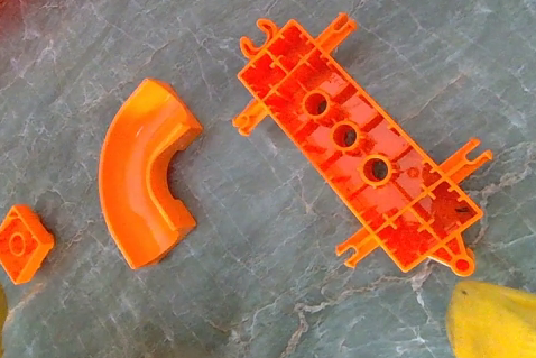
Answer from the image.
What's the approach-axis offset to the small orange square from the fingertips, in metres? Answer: 0.132
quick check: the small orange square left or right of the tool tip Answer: left
